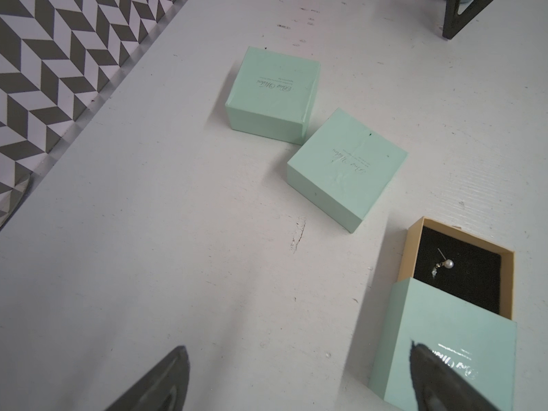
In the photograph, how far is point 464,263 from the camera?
0.207 metres

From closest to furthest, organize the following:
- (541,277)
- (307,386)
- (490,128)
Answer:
(307,386)
(541,277)
(490,128)

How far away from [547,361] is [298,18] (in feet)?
1.556

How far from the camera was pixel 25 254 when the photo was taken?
0.231 m

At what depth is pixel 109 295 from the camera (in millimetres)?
214

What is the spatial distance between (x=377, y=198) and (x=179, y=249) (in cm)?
19.5

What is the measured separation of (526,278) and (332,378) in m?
0.216

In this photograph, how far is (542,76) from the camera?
317 millimetres

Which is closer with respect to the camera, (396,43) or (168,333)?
(168,333)

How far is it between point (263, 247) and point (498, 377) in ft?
0.663

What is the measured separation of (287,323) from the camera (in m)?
0.205

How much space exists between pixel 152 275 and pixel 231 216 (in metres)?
0.090

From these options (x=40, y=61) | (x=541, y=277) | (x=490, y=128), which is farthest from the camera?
(x=490, y=128)

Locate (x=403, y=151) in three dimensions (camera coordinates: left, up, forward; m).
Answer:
(-0.130, 0.051, 0.230)

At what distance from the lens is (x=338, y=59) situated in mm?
323

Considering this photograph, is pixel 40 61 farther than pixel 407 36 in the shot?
No

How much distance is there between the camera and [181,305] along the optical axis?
21.0 cm

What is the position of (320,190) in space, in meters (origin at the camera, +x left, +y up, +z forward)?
(-0.044, 0.012, 0.218)

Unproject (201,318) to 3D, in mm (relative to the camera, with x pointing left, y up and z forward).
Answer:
(64, -95, 206)

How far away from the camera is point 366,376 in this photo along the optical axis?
191 mm

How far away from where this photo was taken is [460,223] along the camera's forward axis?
0.788 ft

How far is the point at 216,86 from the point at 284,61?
9.5 centimetres

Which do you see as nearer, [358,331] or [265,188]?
[358,331]
